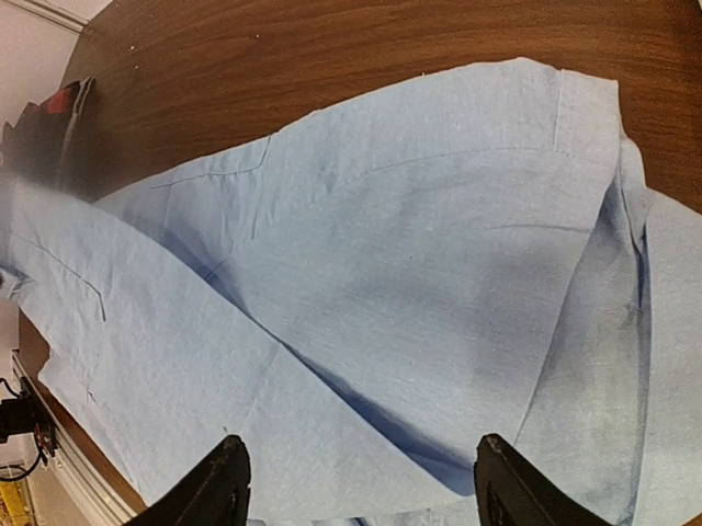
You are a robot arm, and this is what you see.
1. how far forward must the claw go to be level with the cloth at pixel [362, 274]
8.5 centimetres
